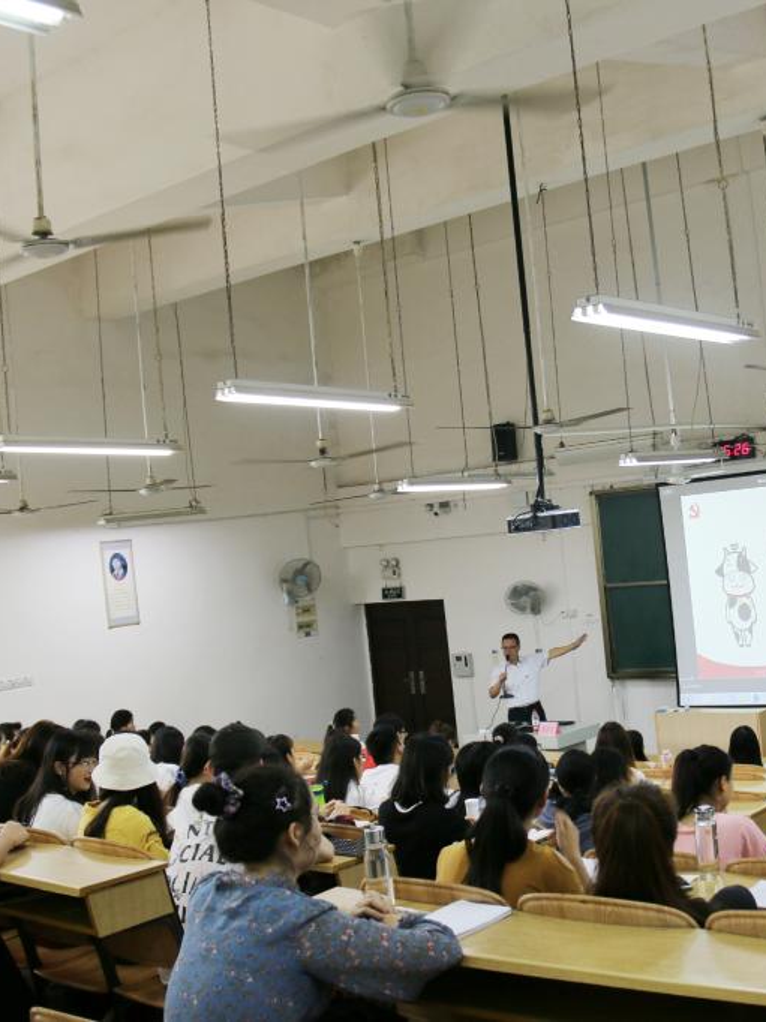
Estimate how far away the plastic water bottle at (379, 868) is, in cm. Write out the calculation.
Opposite edges: (380, 825), (384, 899)
Real size ≈ 20.5 cm
Size in pixels = √((384 - 380)² + (899 - 825)²) = 74 px
Focal length ≈ 1130 px
Depth = focal length × real size / size in pixels = 1130 × 20.5 / 74 = 313.0 cm
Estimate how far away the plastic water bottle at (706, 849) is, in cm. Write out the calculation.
Opposite edges: (706, 803), (709, 895)
Real size ≈ 29.8 cm
Size in pixels = √((709 - 706)² + (895 - 803)²) = 92 px
Depth = focal length × real size / size in pixels = 1130 × 29.8 / 92 = 366.0 cm
